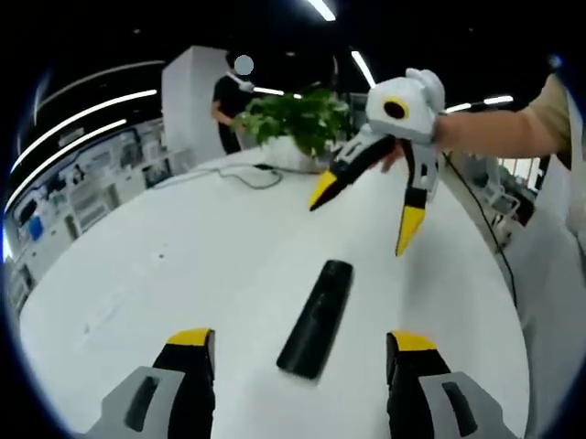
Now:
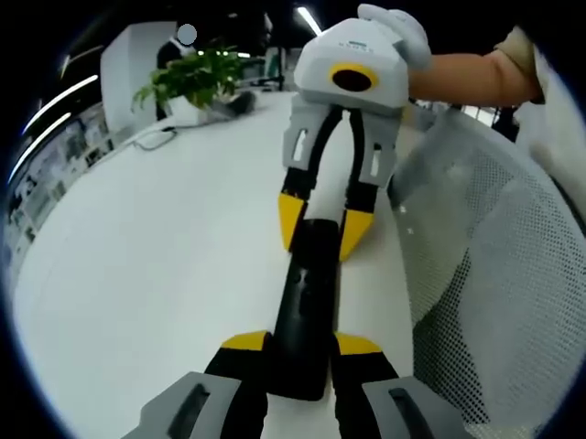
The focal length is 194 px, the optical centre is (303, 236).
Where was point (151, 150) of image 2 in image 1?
[257, 189]
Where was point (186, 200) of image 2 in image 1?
[370, 272]
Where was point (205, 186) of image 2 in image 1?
[381, 257]
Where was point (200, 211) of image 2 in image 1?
[396, 287]
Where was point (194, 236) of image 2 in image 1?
[406, 313]
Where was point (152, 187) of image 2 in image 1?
[303, 242]
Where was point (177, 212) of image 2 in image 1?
[368, 285]
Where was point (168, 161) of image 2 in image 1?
[301, 212]
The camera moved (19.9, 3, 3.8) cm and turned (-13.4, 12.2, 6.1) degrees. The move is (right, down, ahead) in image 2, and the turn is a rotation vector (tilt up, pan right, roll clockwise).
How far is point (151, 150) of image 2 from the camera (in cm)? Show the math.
In image 1: (257, 189)
Lens distortion: too large to triangulate
Depth ≈ 39.6 cm
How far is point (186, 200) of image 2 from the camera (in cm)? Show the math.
In image 1: (370, 272)
Lens distortion: too large to triangulate
Depth ≈ 22.8 cm
